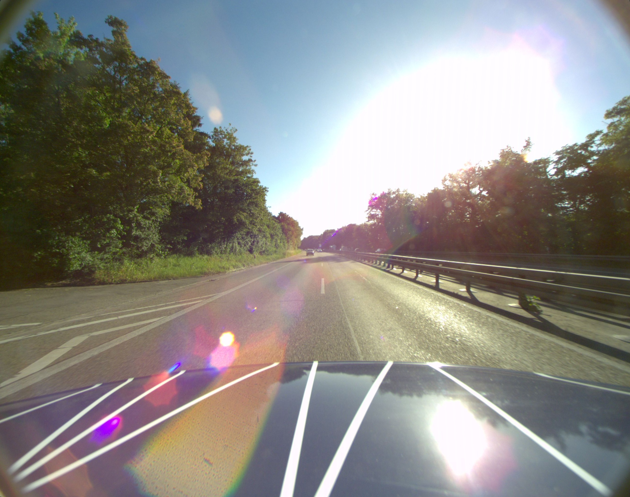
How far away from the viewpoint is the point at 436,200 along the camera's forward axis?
38.5 meters

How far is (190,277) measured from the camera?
1329 cm

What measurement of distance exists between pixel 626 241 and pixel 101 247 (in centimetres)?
3340

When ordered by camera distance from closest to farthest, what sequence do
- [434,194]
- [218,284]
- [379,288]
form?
[379,288], [218,284], [434,194]

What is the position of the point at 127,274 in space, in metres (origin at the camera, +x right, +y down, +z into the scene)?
(-9.47, 1.16, 11.08)

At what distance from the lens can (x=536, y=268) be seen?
50.9 ft

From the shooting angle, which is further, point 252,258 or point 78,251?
point 252,258

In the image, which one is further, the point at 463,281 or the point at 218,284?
the point at 218,284

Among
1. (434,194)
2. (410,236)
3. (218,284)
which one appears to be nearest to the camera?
(218,284)

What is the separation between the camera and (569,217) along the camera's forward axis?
23155 mm

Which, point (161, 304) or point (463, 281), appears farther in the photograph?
point (161, 304)

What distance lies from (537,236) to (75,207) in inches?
1393

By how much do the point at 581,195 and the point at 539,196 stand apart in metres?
2.69

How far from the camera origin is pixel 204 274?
14.3 m

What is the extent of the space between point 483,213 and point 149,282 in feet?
111

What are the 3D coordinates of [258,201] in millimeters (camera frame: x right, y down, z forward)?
(-5787, -4952, 22219)

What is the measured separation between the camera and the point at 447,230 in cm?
3561

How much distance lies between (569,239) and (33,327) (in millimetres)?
36360

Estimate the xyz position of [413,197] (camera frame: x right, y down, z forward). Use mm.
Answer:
(26710, -14716, 60866)

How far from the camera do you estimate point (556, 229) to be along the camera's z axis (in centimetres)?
2028

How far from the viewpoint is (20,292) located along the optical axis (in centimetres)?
822

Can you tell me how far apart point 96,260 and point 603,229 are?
32.7 metres

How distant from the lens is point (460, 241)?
112ft
